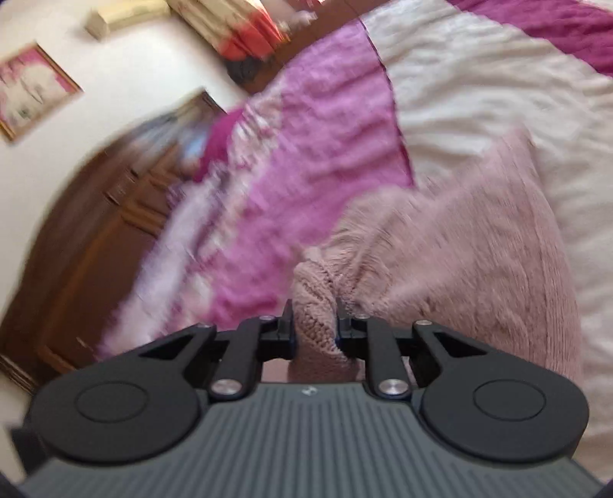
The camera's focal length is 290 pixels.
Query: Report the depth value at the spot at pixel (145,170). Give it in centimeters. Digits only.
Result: 130.2
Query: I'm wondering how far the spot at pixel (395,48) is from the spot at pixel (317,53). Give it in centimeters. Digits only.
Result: 56.4
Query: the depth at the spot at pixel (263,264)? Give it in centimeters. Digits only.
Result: 44.2
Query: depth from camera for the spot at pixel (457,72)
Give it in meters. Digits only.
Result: 0.351
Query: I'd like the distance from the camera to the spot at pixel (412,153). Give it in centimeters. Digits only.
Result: 33.4
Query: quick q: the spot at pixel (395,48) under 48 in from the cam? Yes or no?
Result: Yes.
